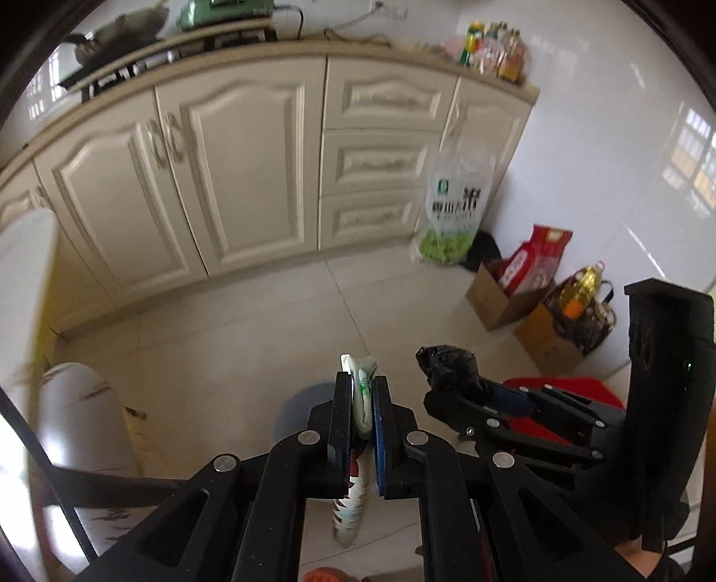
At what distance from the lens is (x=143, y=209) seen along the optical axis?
2.058 ft

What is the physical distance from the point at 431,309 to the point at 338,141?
707mm

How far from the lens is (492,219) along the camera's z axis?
1.238 metres

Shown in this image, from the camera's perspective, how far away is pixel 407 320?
1.024 meters

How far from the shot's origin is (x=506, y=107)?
2.446ft

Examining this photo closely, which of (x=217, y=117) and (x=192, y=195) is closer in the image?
(x=217, y=117)

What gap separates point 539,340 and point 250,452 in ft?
3.640

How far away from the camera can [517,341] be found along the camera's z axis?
103.3 centimetres

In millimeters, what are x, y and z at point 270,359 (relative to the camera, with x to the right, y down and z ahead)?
(-289, 153, 872)

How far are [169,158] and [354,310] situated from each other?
813mm

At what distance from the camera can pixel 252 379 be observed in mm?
825

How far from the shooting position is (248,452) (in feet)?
2.279

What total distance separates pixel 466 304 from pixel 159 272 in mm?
1242

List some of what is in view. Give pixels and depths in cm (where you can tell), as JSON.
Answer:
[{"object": "white cylinder", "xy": [85, 417]}, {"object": "oil bottle", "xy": [582, 287]}, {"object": "rice bag", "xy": [452, 211], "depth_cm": 100.3}]

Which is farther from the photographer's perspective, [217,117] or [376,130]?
[376,130]

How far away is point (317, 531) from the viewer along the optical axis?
58.7 cm

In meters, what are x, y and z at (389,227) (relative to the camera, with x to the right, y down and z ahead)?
(0.134, -0.370, 1.161)
